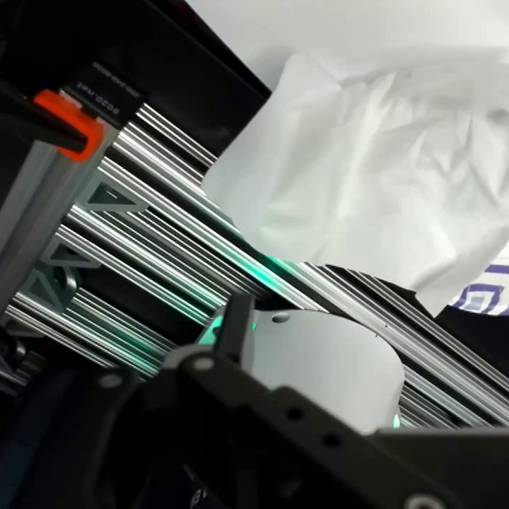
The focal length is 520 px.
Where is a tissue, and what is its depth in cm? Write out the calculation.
Position in the image: (382, 175)
Endpoints: (348, 268), (417, 67)
Span in pixels = sqrt((417 - 348)^2 + (268 - 67)^2) = 213 px
Actual span: about 11.7 cm
Distance = focal length * actual span / span in pixels = 520 * 11.7 / 213 = 28.6 cm
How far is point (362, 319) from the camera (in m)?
0.360
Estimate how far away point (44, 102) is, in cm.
27.9
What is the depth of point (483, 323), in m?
0.388
